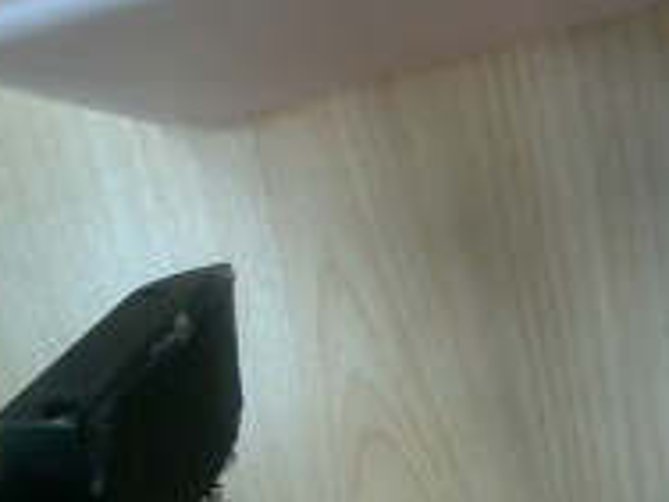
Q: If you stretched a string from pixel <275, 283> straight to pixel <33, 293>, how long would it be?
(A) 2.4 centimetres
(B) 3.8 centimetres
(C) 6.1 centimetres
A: C
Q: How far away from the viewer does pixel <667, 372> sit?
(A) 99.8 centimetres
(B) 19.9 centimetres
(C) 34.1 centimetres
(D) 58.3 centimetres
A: B
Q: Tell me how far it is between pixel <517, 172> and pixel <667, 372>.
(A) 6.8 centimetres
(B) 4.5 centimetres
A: A
